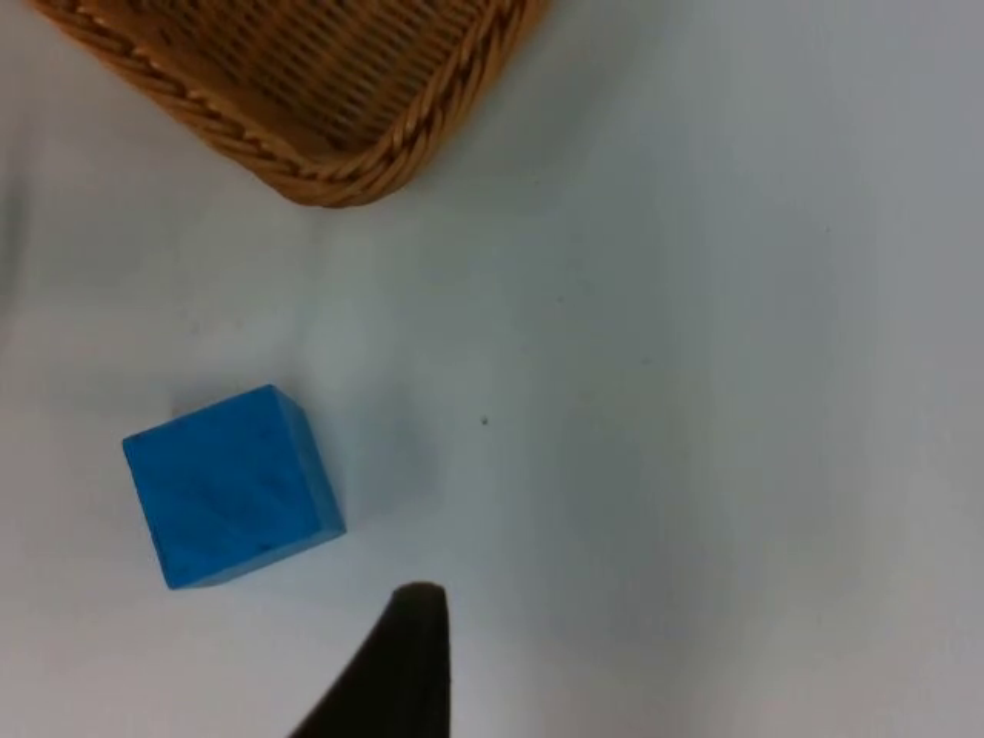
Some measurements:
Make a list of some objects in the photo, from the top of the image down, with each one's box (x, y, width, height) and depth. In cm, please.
1. brown wicker basket: [32, 0, 517, 206], 35.3 cm
2. blue cube: [123, 386, 221, 203], 29.2 cm

